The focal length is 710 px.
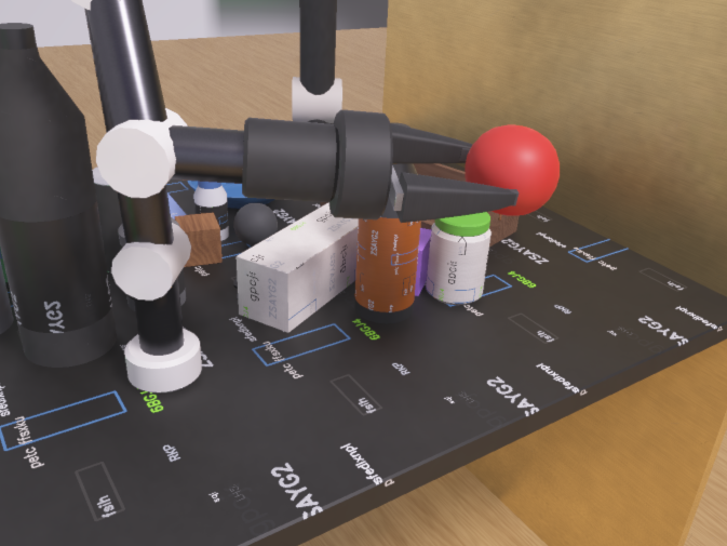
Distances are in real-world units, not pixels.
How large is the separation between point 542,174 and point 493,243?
1.452 ft

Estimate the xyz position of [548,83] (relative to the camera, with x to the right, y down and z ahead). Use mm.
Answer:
(276, -282, 1052)

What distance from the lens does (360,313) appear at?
2.646ft

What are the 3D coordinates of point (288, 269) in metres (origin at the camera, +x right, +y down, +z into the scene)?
(-0.077, -0.003, 0.743)

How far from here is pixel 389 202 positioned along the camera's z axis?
72.7cm

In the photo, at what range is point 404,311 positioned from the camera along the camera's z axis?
0.799 metres

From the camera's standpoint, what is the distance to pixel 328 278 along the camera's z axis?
818mm

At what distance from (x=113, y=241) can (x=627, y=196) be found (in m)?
0.676

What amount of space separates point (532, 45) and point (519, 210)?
1.945 ft

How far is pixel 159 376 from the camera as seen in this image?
0.661 meters

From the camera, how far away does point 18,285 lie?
665 millimetres

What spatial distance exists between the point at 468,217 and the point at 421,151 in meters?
0.217

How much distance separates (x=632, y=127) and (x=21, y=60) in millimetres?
733

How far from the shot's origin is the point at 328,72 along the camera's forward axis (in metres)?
1.110

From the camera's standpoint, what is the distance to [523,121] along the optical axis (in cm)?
111.3

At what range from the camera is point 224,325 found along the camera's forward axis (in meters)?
0.779

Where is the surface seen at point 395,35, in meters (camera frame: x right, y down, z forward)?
(0.061, -0.449, 1.341)
